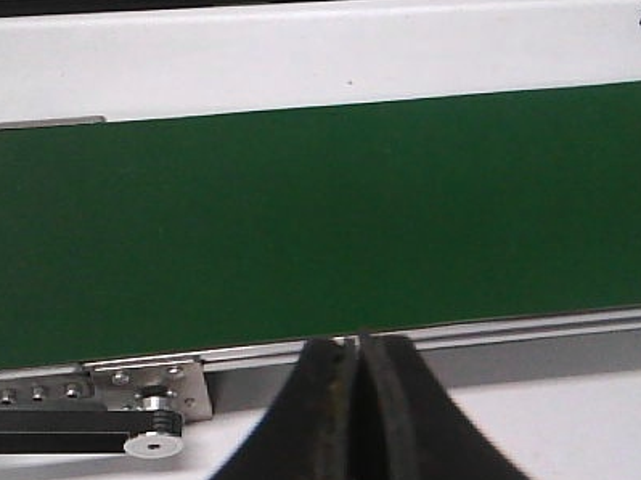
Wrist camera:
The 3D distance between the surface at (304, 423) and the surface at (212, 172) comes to 13.5 inches.
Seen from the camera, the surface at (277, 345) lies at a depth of 14.5 inches.
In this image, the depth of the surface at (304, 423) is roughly 3.6 inches.
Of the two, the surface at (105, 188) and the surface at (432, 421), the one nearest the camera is the surface at (432, 421).
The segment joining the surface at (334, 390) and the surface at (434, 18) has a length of 21.3 inches.
